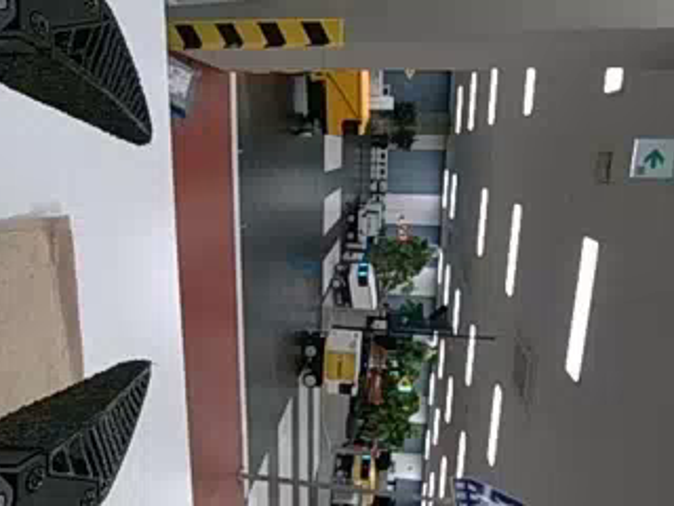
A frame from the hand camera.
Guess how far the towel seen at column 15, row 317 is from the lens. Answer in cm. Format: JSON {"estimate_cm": 29}
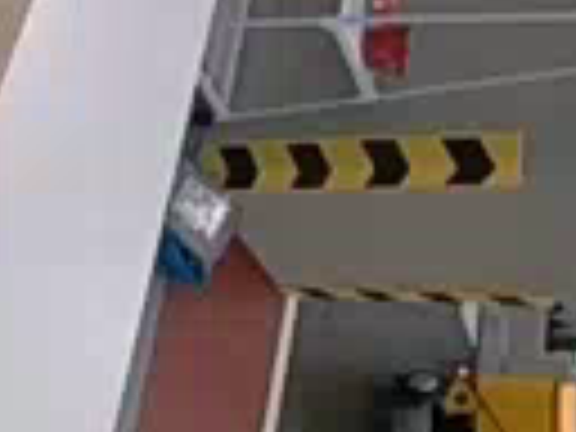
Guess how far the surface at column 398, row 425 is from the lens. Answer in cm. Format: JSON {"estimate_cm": 496}
